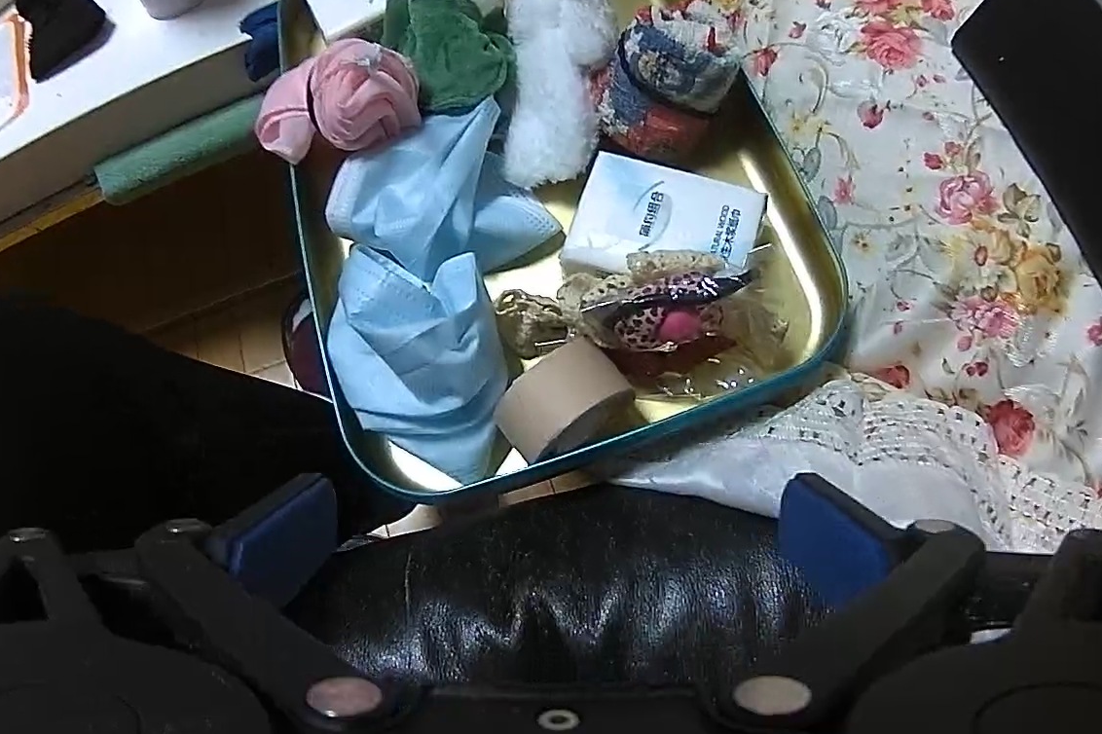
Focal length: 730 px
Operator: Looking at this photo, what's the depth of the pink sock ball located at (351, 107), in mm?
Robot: 268 millimeters
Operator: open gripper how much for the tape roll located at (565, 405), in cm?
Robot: 4.4 centimeters
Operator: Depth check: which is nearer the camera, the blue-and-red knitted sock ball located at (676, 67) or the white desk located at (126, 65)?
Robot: the blue-and-red knitted sock ball
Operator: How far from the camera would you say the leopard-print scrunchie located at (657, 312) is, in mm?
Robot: 240 millimeters
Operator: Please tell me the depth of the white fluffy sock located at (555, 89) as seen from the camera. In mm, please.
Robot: 300 millimeters
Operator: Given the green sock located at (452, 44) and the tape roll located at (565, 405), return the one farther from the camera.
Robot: the green sock
